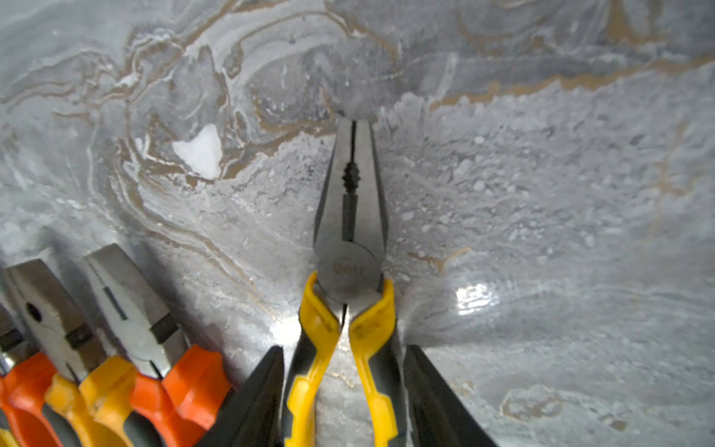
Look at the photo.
Input: need to line the fingers up with the orange-handled pliers at <182, 392>, which way, left or right?
Output: left
